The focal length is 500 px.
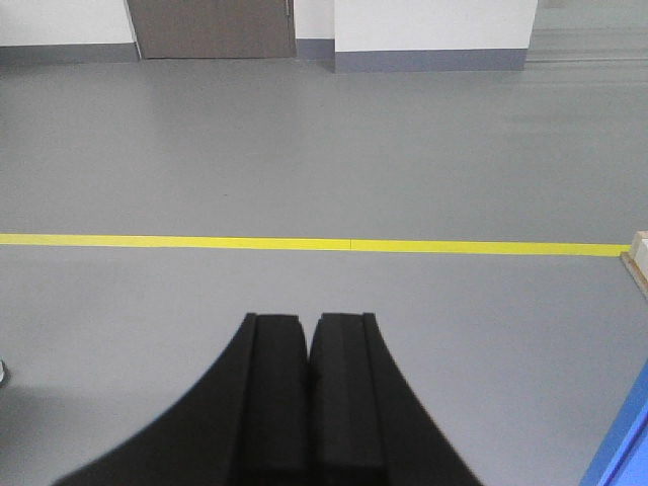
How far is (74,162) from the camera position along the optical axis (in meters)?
2.025

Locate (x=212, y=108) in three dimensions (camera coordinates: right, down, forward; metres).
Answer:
(-0.467, -0.532, 2.381)

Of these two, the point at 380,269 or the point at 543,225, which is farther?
the point at 543,225

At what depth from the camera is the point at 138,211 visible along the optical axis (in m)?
1.723

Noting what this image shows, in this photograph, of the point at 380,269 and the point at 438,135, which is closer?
the point at 380,269

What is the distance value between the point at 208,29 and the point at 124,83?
0.557 meters

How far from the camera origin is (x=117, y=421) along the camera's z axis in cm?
108.1

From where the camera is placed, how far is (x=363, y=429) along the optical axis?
0.089m

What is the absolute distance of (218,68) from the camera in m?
2.802

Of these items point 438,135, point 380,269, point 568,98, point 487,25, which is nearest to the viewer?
point 380,269

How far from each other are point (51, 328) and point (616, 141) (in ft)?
6.598

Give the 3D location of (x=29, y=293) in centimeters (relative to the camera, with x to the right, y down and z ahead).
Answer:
(-78.7, 20.1, 142.2)

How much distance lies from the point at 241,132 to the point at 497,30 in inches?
53.25

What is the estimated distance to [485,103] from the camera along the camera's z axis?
224.7 centimetres

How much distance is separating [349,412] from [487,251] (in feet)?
4.743

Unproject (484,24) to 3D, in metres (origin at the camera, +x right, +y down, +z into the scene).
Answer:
(0.838, -0.951, 2.447)

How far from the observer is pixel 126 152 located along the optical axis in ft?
6.804

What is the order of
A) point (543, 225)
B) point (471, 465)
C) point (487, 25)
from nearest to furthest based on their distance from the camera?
1. point (471, 465)
2. point (543, 225)
3. point (487, 25)

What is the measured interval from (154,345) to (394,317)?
1.964 feet

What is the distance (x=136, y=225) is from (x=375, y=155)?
35.72 inches

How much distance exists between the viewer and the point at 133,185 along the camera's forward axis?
185.8cm

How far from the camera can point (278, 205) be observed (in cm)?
170.2

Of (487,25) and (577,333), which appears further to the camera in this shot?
(487,25)
